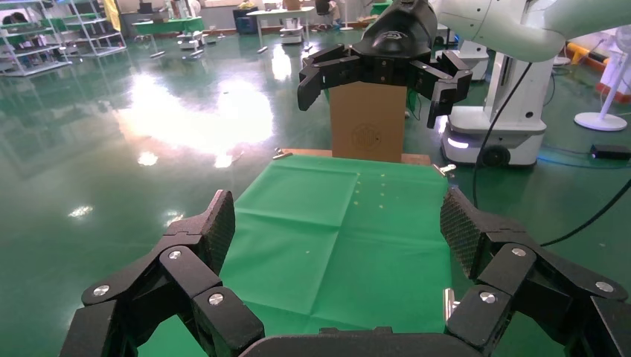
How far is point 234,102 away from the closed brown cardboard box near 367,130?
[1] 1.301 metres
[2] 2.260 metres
[2]
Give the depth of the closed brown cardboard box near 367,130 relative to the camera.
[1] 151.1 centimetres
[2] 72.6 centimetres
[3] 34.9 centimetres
[1]
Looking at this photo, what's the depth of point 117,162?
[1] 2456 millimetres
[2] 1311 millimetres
[1]
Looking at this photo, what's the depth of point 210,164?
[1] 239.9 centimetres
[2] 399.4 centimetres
[1]
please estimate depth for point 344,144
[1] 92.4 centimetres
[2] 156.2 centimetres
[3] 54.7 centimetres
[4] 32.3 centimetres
[2]
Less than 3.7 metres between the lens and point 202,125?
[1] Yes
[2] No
[1]
